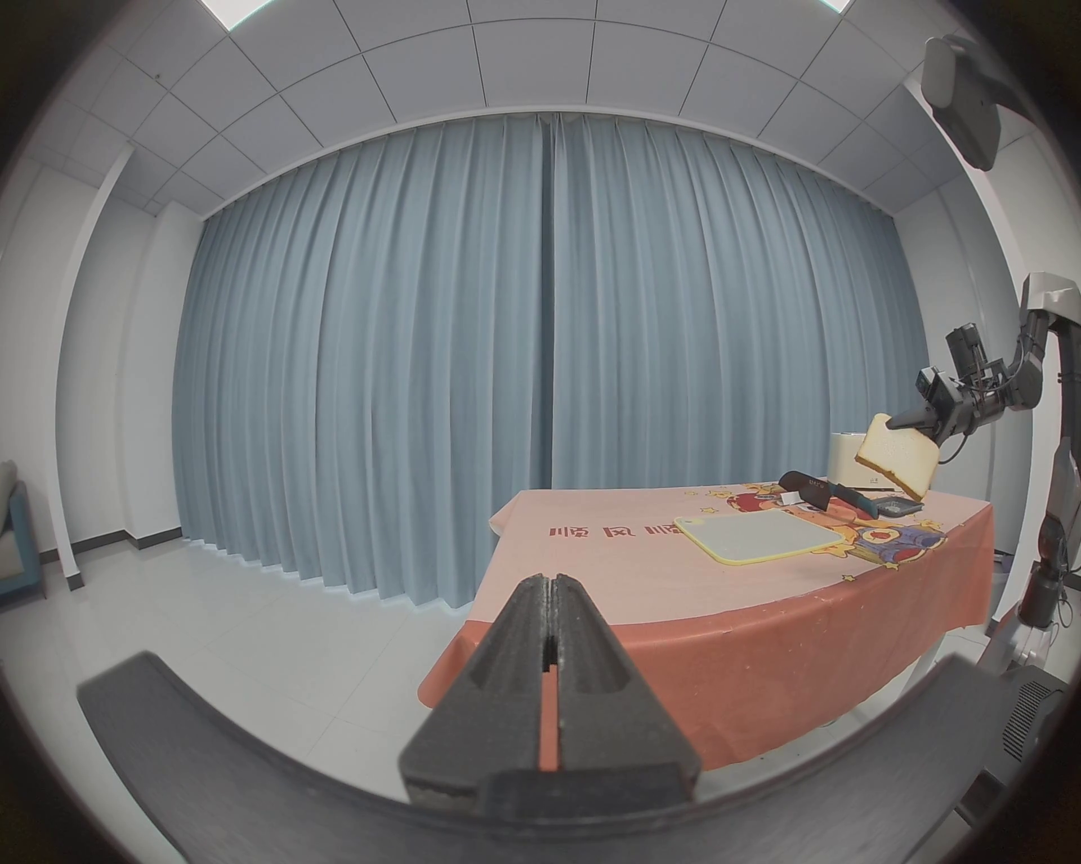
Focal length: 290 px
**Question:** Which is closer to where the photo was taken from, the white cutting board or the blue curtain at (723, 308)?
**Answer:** the white cutting board

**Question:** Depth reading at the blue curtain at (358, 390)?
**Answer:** about 131.3 centimetres

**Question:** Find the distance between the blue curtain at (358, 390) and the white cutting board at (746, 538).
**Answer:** about 156.9 centimetres

